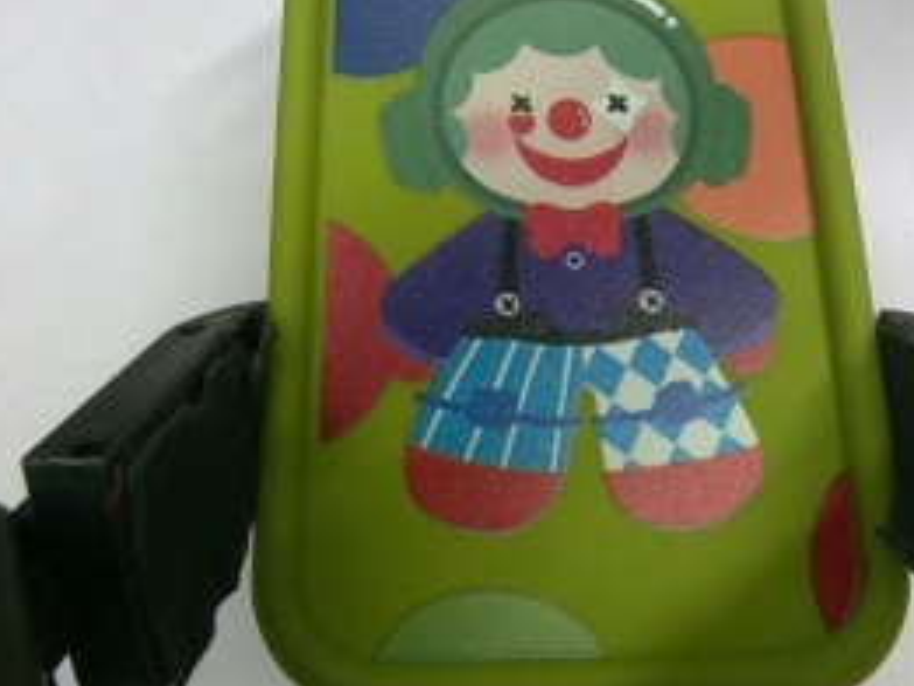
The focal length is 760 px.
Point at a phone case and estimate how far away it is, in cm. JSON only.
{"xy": [576, 477], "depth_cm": 8.3}
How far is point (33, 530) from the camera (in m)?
0.060
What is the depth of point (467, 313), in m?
0.087
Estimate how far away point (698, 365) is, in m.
0.086
